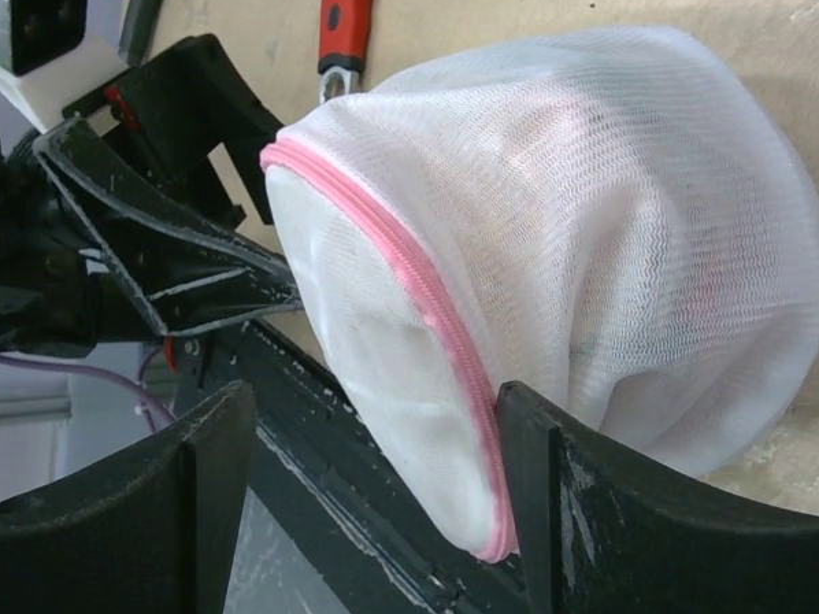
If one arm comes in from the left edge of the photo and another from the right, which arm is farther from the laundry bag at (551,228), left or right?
left
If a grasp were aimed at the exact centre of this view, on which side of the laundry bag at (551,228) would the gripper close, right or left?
left
